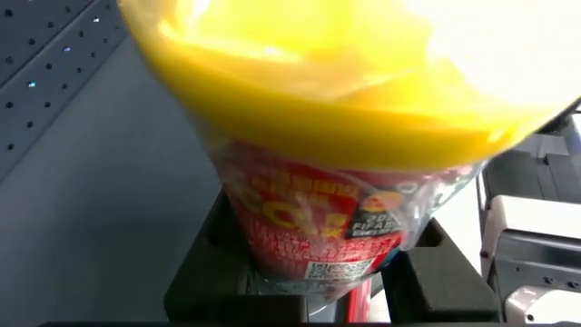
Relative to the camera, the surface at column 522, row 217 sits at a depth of 380 mm.
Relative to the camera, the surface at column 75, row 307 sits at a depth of 198 mm.
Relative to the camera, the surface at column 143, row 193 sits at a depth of 243 mm.
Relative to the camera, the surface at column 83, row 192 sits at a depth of 242 mm.
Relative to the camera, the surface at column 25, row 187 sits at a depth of 243 mm.
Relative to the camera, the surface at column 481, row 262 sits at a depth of 400 mm.
